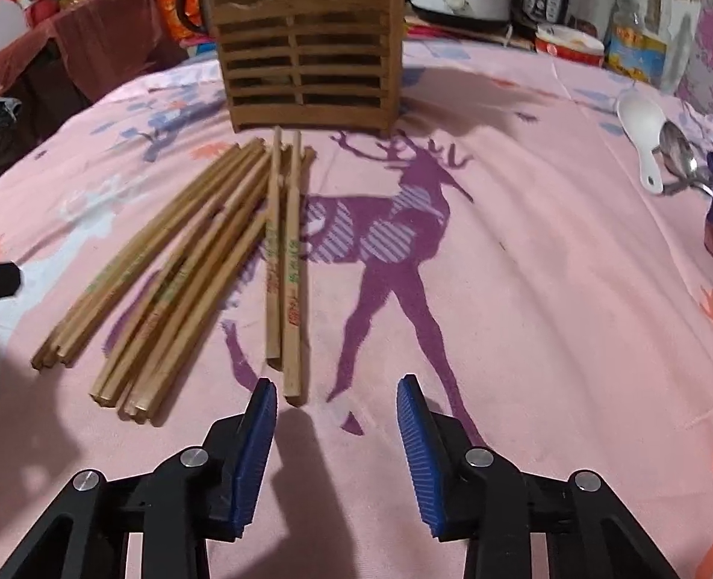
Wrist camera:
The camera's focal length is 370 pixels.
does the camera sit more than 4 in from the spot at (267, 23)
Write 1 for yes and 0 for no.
1
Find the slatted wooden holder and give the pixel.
(308, 59)
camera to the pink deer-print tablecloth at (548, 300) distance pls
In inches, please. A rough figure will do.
about 6 in
